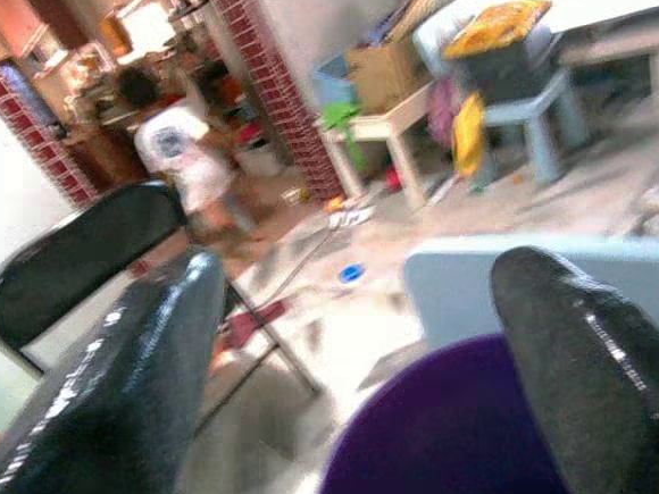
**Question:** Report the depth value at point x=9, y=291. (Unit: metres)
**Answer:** ~0.842 m

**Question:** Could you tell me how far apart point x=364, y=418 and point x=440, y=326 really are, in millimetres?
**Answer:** ~148 mm

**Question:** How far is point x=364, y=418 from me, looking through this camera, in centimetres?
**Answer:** ~37.4 cm

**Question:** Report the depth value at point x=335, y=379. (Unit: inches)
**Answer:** ~49.3 in

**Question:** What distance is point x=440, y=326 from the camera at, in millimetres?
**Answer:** ~480 mm

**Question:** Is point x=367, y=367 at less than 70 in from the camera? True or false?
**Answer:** true

